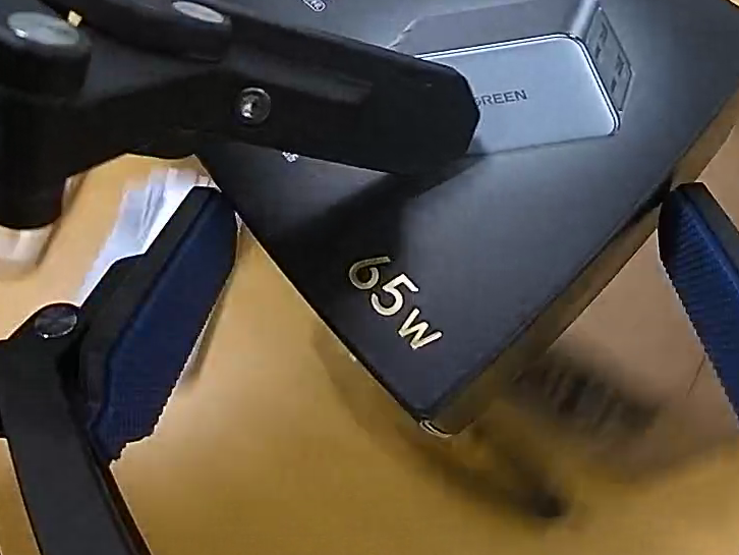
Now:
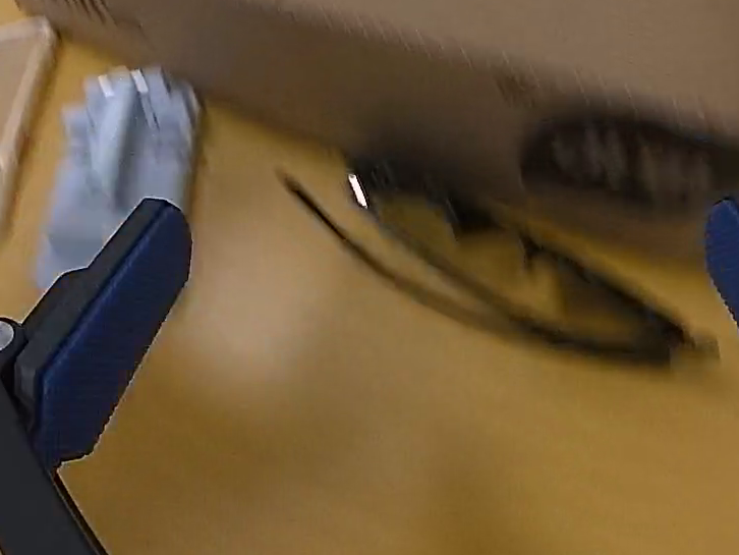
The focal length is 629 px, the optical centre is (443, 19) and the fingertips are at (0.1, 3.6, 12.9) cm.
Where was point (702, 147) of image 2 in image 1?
[624, 399]
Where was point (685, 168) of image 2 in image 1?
[607, 409]
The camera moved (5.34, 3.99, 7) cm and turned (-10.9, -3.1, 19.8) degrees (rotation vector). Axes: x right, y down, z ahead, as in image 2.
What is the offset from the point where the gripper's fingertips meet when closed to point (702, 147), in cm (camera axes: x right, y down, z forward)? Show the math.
Same point in image 1: (624, 399)
Lens distortion: too large to triangulate
Depth by eye ≈ 15.2 cm
Right of the camera ≈ 6.8 cm
Down from the camera ≈ 3.3 cm
From the fingertips = (right, down, depth) - fingertips = (6.8, 3.3, 15.2) - (0.1, 3.6, 12.9) = (6.7, -0.3, 2.3) cm
Is that point where the fingertips would close? no
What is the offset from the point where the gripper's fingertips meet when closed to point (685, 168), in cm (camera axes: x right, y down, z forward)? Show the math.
Same point in image 1: (607, 409)
Lens distortion: too large to triangulate
Depth by eye ≈ 16.2 cm
Right of the camera ≈ 6.7 cm
Down from the camera ≈ 4.1 cm
From the fingertips = (right, down, depth) - fingertips = (6.7, 4.1, 16.2) - (0.1, 3.6, 12.9) = (6.6, 0.5, 3.3) cm
Is that point where the fingertips would close? no
